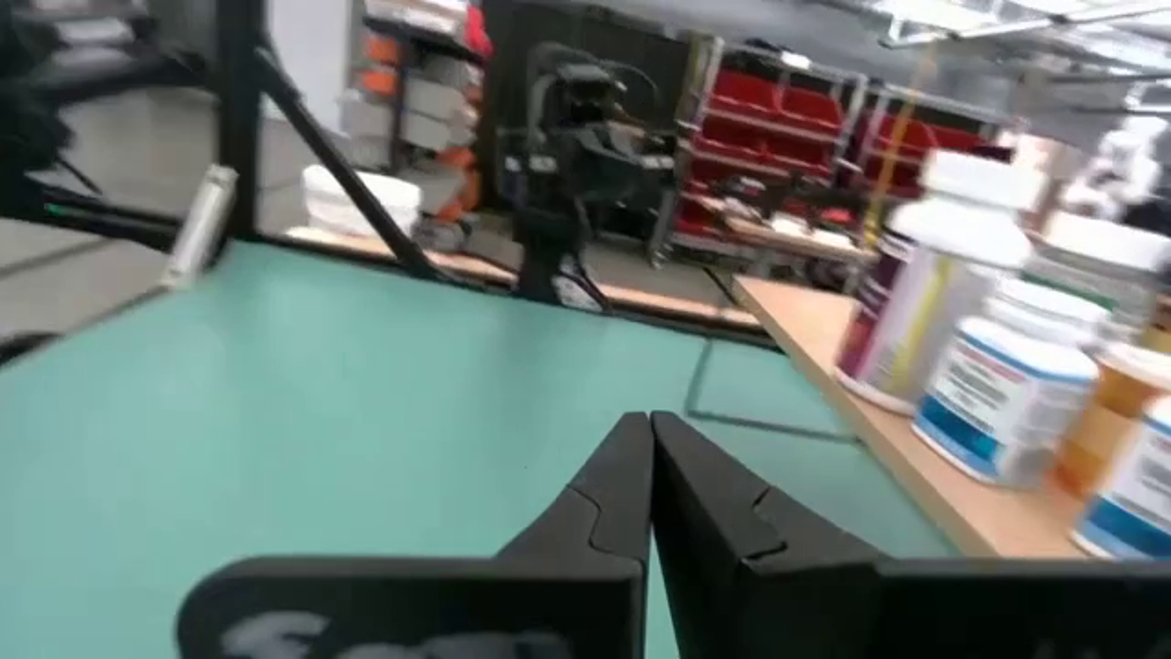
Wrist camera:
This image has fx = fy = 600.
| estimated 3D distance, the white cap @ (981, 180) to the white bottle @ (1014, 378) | 0.095m. |
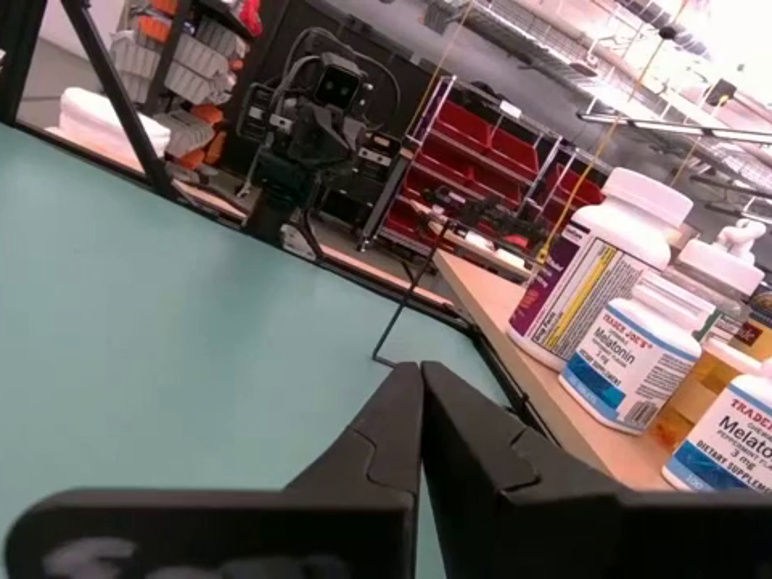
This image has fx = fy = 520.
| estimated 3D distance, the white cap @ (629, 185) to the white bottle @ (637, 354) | 0.107m. |
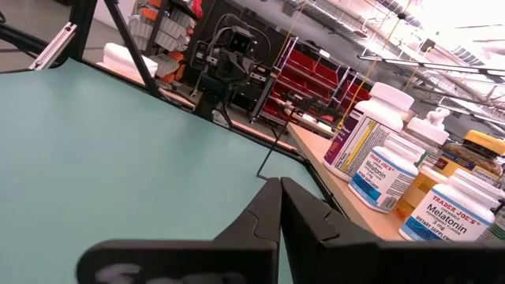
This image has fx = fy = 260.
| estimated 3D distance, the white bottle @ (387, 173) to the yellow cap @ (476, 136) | 0.173m. |
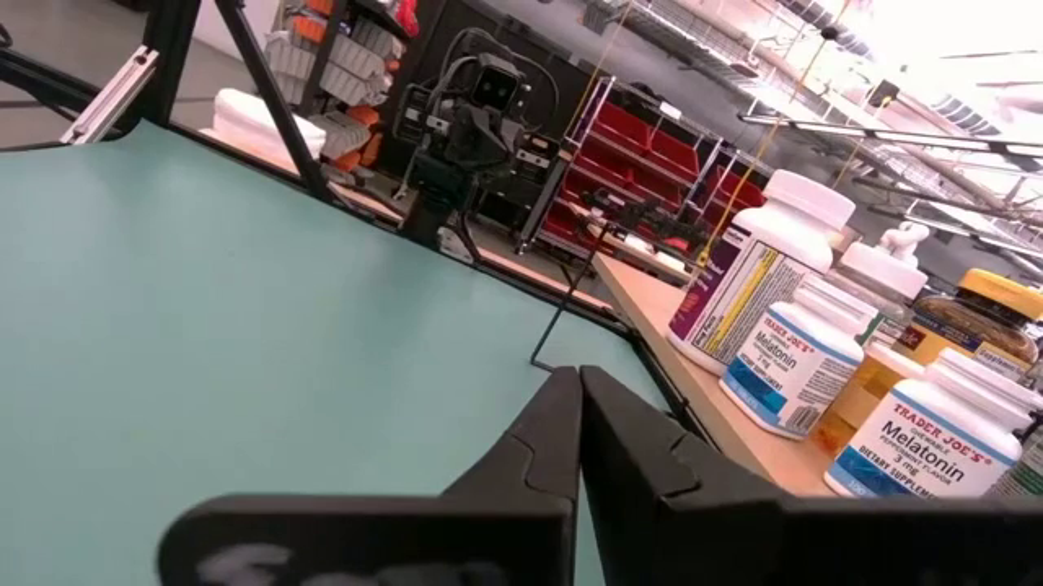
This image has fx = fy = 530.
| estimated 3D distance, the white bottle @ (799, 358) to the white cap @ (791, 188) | 0.107m. |
